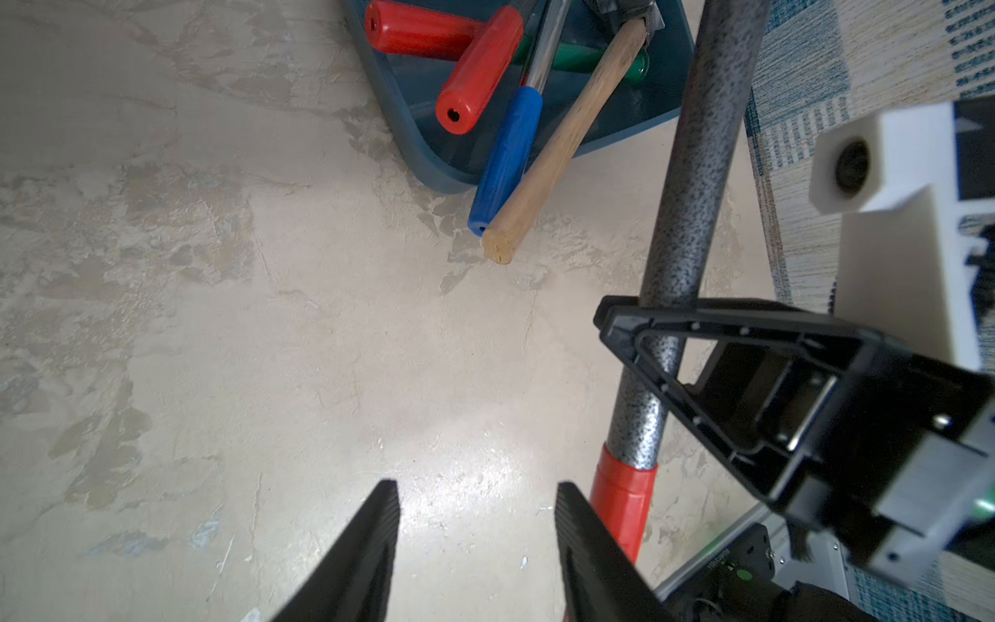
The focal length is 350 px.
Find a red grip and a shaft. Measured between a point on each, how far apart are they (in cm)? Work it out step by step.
Red grip: at (468, 89), depth ≈ 20.2 cm
Shaft: at (734, 20), depth ≈ 13.3 cm
Offset across the image ≈ 10.6 cm
Depth offset = 20.2 - 13.3 = 6.9 cm
Straight-line distance = √(offset across the image² + depth offset²) = √(10.6² + 6.9²) = 12.6 cm
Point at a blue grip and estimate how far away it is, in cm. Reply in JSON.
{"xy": [516, 132], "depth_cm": 25.5}
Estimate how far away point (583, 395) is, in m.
0.371
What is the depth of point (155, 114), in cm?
23.9
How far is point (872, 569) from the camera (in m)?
0.105
